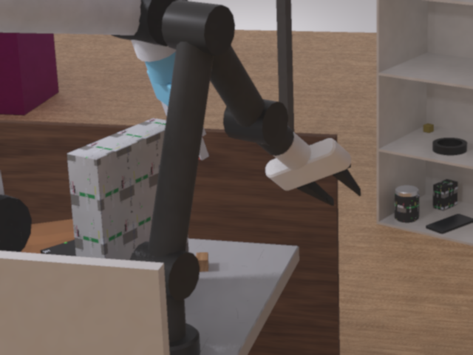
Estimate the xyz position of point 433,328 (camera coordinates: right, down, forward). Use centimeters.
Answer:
(50.7, 38.7, 312.3)

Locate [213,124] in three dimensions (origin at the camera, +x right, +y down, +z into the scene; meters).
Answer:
(-0.091, -0.213, 4.897)

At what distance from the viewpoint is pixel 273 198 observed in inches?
95.65

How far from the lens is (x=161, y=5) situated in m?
1.890

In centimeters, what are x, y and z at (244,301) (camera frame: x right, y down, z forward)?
(1.3, 19.6, 191.7)

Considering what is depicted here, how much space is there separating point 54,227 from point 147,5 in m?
0.558

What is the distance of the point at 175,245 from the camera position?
1.682 metres

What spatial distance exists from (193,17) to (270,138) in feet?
0.942

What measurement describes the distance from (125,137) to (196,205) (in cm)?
67.3

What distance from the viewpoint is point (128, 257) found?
1826mm

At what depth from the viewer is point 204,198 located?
247.0cm

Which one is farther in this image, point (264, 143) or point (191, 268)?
point (264, 143)

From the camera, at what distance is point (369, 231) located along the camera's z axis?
12.322 feet

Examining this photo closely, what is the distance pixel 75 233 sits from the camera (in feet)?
5.905

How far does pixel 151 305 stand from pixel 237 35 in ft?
16.771

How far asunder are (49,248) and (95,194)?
0.363 metres

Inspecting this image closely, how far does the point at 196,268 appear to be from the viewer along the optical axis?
5.598 ft

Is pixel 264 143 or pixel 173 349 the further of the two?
pixel 264 143

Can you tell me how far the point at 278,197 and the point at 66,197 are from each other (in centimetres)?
46.1

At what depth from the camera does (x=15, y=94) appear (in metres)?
5.098
